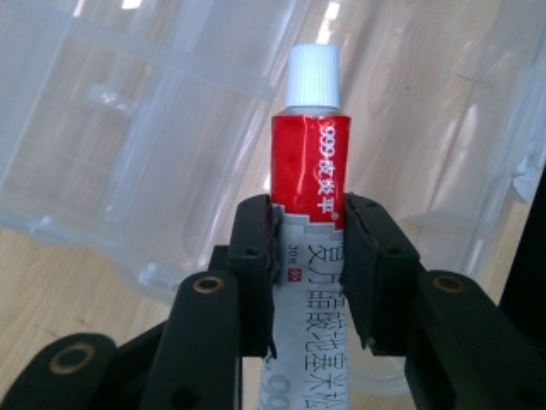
How much more depth does pixel 441,188 have than pixel 290,216, in millimeters? Reply in plain English.
=> Roughly 185 millimetres farther from the camera.
Which has the lower depth value, pixel 7,224 or pixel 302,363? Reply in plain English.
=> That's pixel 302,363.
So how far away from us is the red-and-white tube @ 311,171 in this picture, in millimeters? Reply in plain English.
=> Close to 95 millimetres.
Guess how far pixel 154,199 is from the lens. Measure in millimeters. Reply in plain English.
=> Looks like 308 millimetres.
What's the z-distance of pixel 492,76 from the camera, in millimeters? Reply in plain English.
=> I'd estimate 283 millimetres.
What's the distance to pixel 483,368 from the camera position, in millimeters? Reply in plain English.
=> About 52 millimetres.
How distant is pixel 492,76 from pixel 441,188, in millimeters? Reply in plain English.
=> ~95 millimetres
